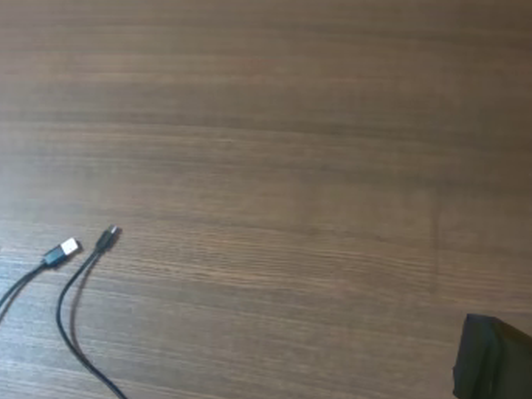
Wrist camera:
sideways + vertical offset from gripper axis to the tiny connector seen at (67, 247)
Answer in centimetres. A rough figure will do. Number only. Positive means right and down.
-14, 19
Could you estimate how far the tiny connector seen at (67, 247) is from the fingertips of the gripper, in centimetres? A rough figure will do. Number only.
38
